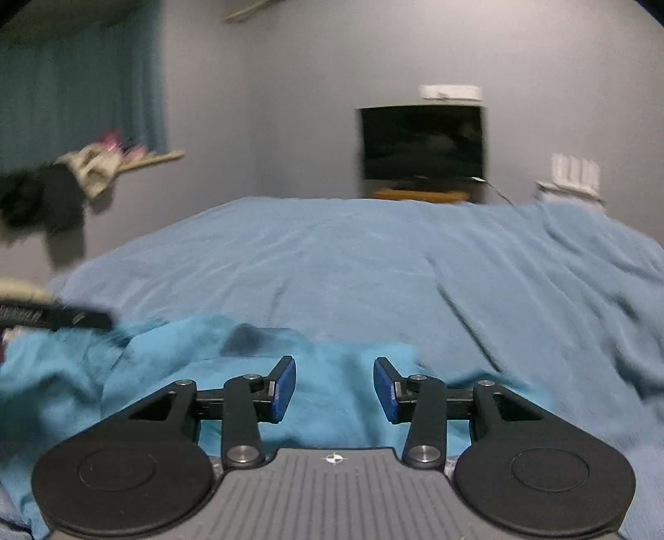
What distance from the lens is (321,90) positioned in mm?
2098

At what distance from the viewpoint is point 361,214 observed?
3.155 ft

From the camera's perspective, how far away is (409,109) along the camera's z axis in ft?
5.48

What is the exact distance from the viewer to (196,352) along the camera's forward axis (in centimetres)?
34.2

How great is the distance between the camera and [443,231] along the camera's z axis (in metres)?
0.79

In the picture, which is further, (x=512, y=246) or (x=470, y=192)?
(x=470, y=192)

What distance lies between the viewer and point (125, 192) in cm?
184.0

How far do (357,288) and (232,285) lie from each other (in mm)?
248

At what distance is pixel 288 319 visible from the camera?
0.52m

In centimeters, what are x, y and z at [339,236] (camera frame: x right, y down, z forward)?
(1.6, -13.8, 79.7)

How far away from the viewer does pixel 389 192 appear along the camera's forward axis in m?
1.91

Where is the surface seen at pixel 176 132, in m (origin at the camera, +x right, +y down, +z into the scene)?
(-1.263, -1.274, 2.056)

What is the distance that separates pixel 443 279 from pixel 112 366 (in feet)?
1.79

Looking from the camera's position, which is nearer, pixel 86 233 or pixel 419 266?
pixel 419 266

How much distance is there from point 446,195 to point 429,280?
1.38m

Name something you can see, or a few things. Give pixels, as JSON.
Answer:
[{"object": "housing", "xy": [334, 458]}]

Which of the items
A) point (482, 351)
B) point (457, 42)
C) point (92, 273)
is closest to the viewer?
point (482, 351)

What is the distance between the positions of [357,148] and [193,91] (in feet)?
4.94
